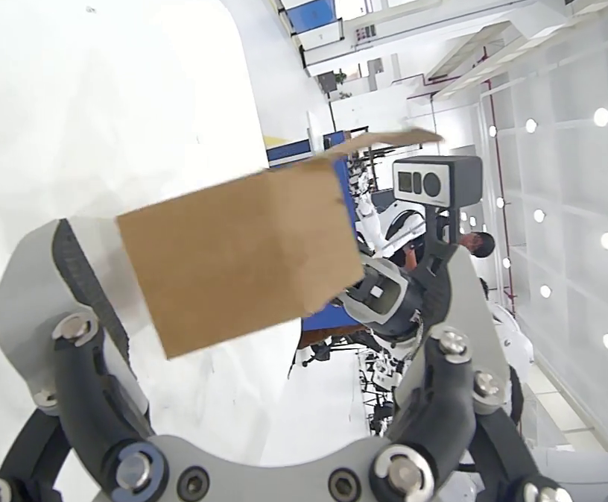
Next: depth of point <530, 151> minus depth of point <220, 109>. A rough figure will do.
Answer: The distance from the camera to point <530, 151> exceeds that to point <220, 109> by 523 cm.
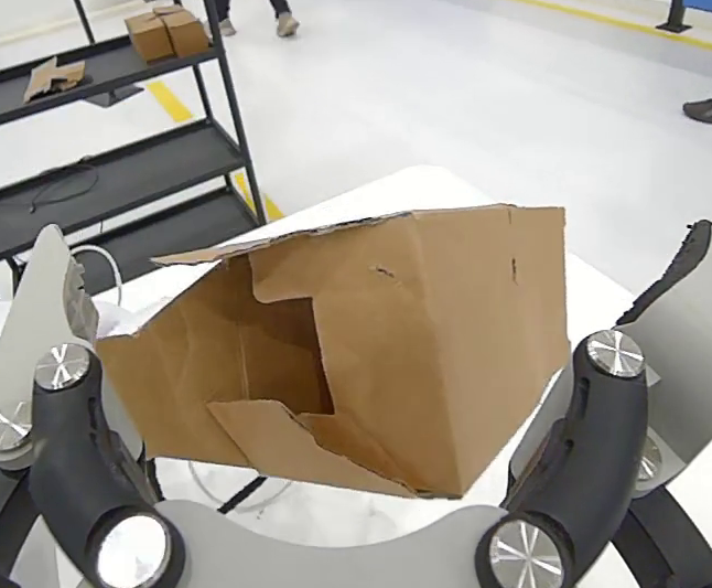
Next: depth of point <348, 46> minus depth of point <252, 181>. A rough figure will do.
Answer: The distance from the camera to point <348, 46> exceeds that to point <252, 181> by 122 cm.
